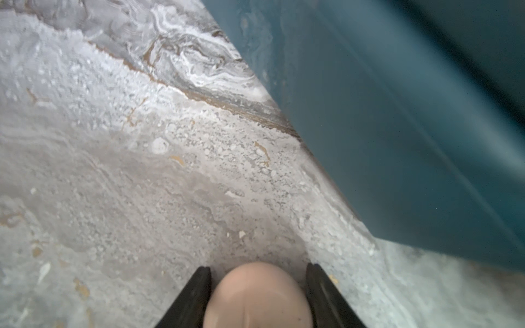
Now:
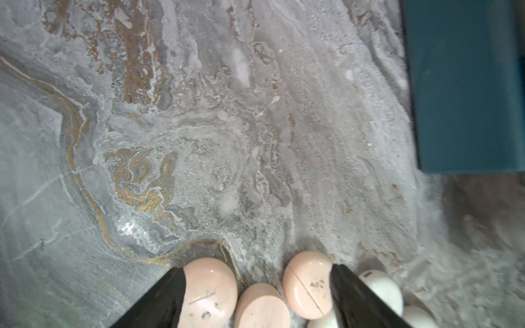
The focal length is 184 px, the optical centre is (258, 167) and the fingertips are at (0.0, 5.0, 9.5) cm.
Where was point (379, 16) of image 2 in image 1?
[176, 33]
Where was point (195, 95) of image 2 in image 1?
out of view
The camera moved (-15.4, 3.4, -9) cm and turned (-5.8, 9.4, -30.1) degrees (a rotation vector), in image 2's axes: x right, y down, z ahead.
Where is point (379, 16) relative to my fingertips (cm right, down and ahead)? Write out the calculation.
Match in image 1: (176, 33)
Lens distortion: small
Without the rotation = (176, 33) rotated by (5.8, -9.4, 30.1) degrees = (228, -43)
Shift in x = 228 - 379 = -151 px
Pixels from centre = 228 - 258 = -30 px
Depth = (focal length * move right - pixels from centre * move ahead) / shift = (184 * (-15.4) - (-30) * (-9)) / (-151) = (-2833.6 - 270) / (-151) = -3103.6 / (-151) = 20.6 cm
Right of the camera ~ 13.7 cm
Down from the camera ~ -15.9 cm
Offset = (right, down, depth) - fingertips = (13.7, -15.9, 20.6) - (0.0, 5.0, 9.5) = (13.7, -20.9, 11.1) cm
Between the fingers? no
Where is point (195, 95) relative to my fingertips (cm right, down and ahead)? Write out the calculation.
Match in image 1: out of view, so can't triangulate
Depth ~ 15.2 cm
Right of the camera ~ -5.1 cm
Down from the camera ~ -5.6 cm
Offset = (right, down, depth) - fingertips = (-5.1, -5.6, 15.2) - (0.0, 5.0, 9.5) = (-5.1, -10.6, 5.7) cm
Between the fingers? no
